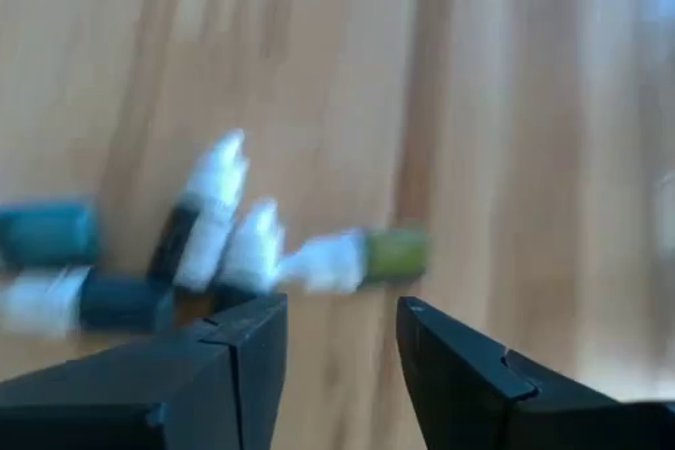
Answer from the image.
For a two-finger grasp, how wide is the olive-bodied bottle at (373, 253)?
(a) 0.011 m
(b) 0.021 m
b
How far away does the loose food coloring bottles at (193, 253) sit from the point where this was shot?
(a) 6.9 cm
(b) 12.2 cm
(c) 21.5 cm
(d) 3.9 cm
b
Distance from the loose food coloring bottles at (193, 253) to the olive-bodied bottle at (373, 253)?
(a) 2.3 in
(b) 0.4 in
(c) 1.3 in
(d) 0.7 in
a
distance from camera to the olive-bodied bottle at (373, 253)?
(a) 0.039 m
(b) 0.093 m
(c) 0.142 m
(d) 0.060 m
c
